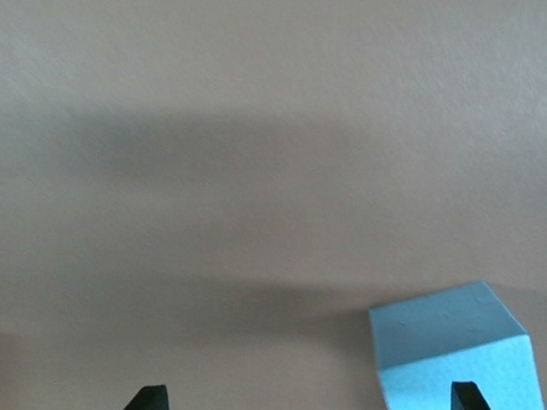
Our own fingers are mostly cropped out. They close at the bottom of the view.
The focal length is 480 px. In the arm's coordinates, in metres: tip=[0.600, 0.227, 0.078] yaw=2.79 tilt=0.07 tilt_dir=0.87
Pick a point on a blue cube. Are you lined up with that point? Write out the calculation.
Blue cube: pixel (456, 333)
Going straight down, the gripper lands at: (322, 306)
Offset right in the picture ≈ 0.058 m
Offset up in the picture ≈ 0.003 m
Picture right, in the arm's axes = (cos(yaw), sin(yaw)) = (cos(2.79), sin(2.79)) = (-0.939, 0.344)
Picture up, in the arm's axes = (-sin(yaw), cos(yaw)) = (-0.344, -0.939)
Move = offset right × picture right + offset up × picture up = 0.058 × (-0.939, 0.344) + 0.003 × (-0.344, -0.939) = (-0.055, 0.017) m
Goal = tip + move = (0.600, 0.227) + (-0.055, 0.017) = (0.545, 0.244) m
Distance to move = √((-0.055)² + 0.017²) = 0.058 m
Lined up (within 0.02 m)? 0.058 ≥ 0.02, so no
